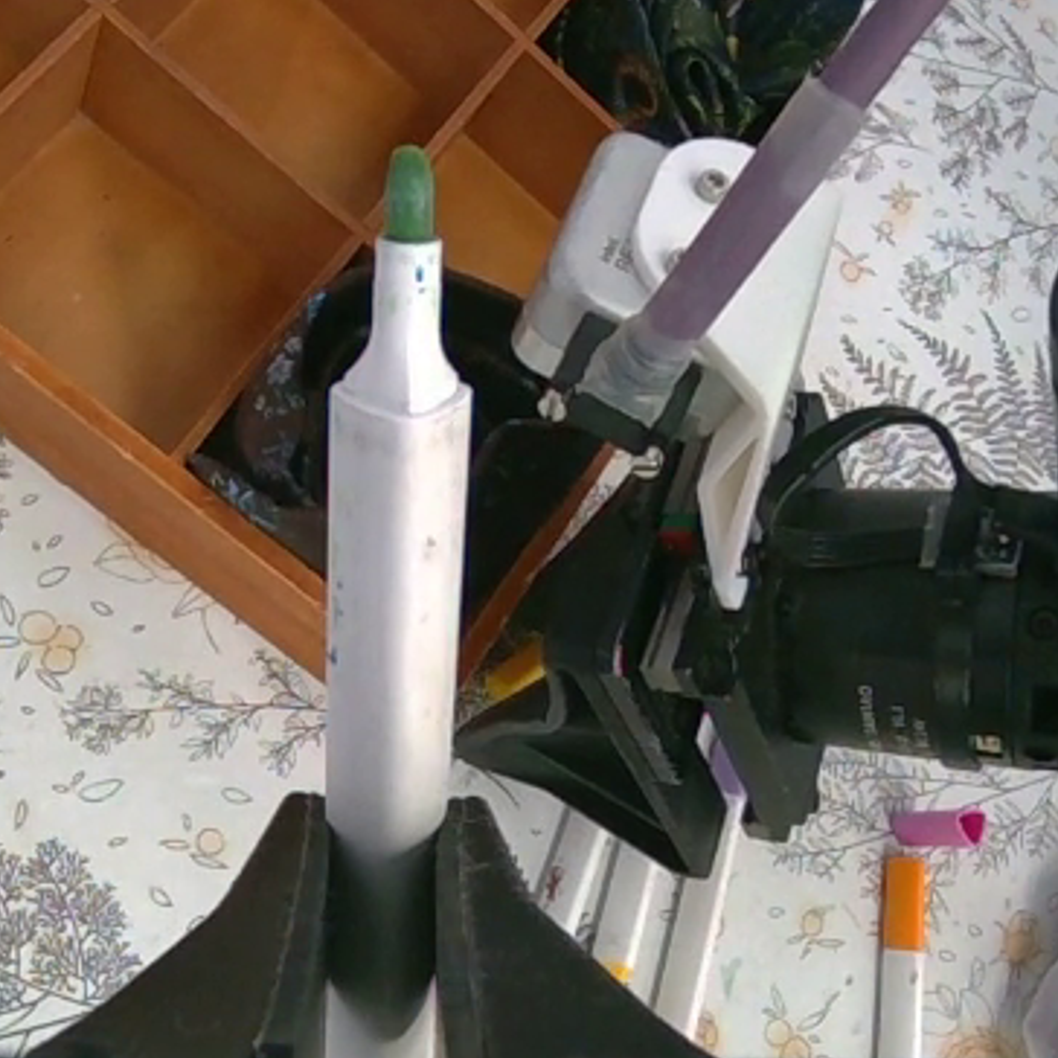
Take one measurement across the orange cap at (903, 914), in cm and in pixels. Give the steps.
True span ≈ 3.0 cm
Opposite edges: (903, 855), (903, 949)
Span in the image = 949 − 855 = 94 px
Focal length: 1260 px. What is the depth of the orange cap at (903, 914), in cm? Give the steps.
Depth = focal length × true span / span in the image = 1260 × 3.0 / 94 = 40.2 cm
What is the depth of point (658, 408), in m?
0.211
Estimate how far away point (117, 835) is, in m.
0.325
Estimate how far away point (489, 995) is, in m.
0.086
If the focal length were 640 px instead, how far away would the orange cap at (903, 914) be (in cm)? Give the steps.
Depth = focal length × true span / span in the image = 640 × 3.0 / 94 = 20.4 cm
